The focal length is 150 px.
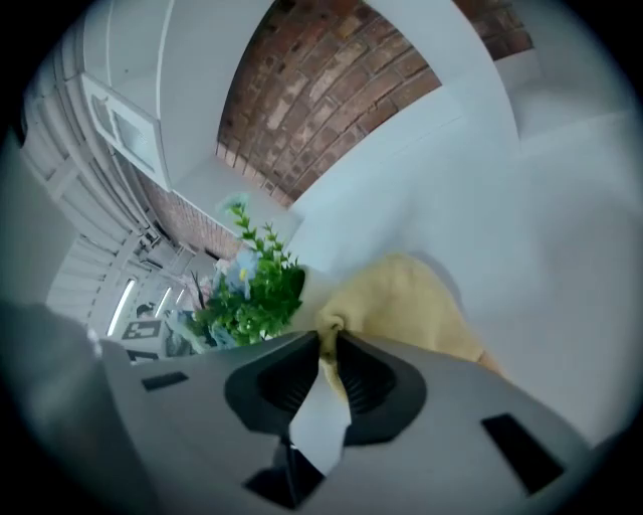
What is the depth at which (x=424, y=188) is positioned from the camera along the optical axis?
0.23m

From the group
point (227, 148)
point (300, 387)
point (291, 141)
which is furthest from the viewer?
point (227, 148)

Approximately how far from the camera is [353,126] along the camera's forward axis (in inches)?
14.69

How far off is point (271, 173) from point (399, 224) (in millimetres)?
615

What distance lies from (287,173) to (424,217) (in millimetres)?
582

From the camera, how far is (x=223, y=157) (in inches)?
22.95

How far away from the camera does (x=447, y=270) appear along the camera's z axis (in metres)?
0.16

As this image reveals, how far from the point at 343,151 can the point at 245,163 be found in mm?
465

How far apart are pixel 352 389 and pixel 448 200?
0.27 meters

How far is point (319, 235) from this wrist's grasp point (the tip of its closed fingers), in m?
0.37

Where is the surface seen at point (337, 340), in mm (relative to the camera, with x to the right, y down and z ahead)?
(7, 60, 98)

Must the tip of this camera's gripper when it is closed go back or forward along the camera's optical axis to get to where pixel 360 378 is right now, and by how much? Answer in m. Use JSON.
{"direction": "back", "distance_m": 0.031}

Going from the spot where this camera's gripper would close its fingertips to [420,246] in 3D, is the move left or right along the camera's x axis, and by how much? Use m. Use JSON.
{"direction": "right", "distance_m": 0.144}

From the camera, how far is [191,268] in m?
1.83

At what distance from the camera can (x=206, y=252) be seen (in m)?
2.20

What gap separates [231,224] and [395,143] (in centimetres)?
59.7

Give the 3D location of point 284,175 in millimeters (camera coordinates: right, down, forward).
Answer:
(-185, -355, 607)

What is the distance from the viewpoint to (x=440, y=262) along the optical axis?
0.550 feet

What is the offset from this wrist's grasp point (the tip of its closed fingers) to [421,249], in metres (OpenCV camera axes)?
(0.143, -0.062, 0.090)

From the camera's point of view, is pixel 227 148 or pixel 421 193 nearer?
pixel 421 193

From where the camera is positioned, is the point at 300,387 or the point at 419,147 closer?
the point at 300,387

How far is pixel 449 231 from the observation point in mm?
172

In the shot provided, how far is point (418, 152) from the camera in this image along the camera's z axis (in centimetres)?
27.5

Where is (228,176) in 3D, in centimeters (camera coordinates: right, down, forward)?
(-41.4, -33.5, 52.9)

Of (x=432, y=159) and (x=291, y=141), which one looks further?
(x=291, y=141)

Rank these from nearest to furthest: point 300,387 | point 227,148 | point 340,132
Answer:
point 300,387 → point 340,132 → point 227,148

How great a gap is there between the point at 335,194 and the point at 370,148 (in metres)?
0.20
